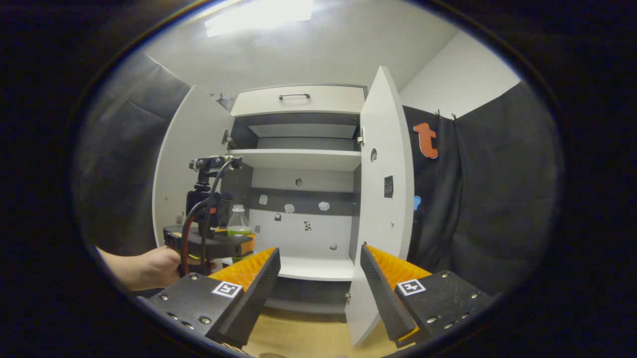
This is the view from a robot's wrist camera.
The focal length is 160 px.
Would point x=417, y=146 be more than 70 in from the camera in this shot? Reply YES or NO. NO.
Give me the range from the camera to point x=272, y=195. Around 29.9 in.
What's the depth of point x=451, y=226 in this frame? Around 30.4 in.
